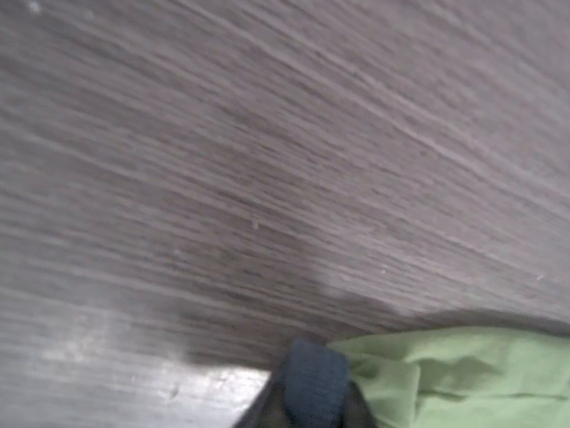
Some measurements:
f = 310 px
Question: From this vantage point, how far off is the point at (247, 86)?
Answer: 8.3 cm

Question: From this vantage point, how far off is the point at (564, 406)?
Answer: 11.8 cm

Question: From this vantage point, how far off is the point at (292, 110)?
Answer: 8.6 cm

Question: From this vantage point, how far off is the point at (522, 203)?
Answer: 10.6 cm

Question: From this vantage point, how far off is the point at (569, 374)?
Answer: 11.5 cm

Question: From this vantage point, how far off is the point at (21, 33)?
Answer: 7.3 cm

